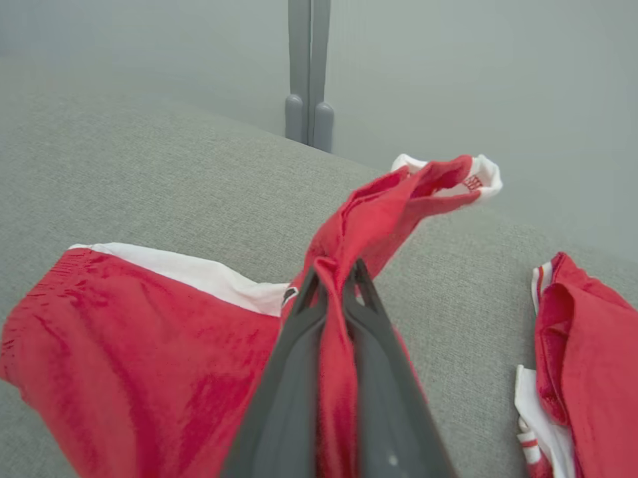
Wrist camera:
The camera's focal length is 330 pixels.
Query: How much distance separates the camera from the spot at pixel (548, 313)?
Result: 0.251m.
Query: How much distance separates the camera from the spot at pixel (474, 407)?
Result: 0.223m.
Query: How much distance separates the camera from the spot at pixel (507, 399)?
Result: 0.227m.
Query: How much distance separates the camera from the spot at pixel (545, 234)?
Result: 0.339m.
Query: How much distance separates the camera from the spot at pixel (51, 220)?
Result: 0.288m.
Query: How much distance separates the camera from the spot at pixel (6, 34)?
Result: 0.881m.
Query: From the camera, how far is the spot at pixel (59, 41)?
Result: 0.825m.
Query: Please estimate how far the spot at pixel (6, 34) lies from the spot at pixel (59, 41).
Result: 0.225m.
